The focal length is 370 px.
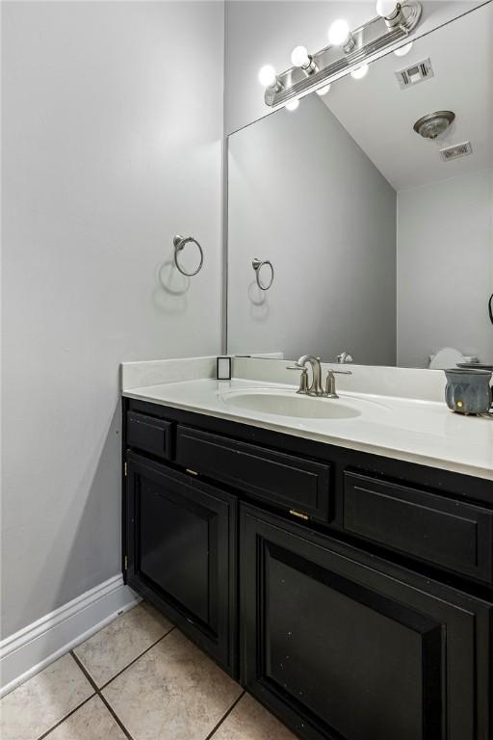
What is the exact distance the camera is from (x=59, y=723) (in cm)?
99

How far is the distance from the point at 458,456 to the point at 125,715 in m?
1.13

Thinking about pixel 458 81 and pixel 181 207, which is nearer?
pixel 458 81

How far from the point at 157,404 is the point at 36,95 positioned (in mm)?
1007

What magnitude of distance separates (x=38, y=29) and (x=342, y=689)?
6.28 ft

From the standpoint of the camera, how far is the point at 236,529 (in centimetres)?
96

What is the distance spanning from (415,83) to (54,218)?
122 centimetres

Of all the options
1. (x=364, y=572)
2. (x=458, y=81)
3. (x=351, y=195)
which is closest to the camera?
(x=364, y=572)

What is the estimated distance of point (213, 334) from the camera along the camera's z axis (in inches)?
68.7

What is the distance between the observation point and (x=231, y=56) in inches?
67.5

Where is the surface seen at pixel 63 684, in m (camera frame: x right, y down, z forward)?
(-0.55, 0.95, 1.10)

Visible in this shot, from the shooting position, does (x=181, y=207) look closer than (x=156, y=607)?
No

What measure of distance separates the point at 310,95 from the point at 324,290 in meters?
0.76

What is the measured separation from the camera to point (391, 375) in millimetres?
1247

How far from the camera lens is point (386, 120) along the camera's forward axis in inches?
48.7

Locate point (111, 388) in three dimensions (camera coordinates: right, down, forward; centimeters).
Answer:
(-50, 7, 135)

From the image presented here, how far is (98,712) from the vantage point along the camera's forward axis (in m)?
1.01

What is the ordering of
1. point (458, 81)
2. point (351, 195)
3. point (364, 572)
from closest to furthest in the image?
point (364, 572) → point (458, 81) → point (351, 195)

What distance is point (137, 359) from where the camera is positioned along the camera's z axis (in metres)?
1.42

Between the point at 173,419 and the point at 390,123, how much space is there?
3.99 ft

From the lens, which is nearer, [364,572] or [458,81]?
[364,572]

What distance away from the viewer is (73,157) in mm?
1195

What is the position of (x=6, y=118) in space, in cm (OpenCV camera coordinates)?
(-69, -72, 105)
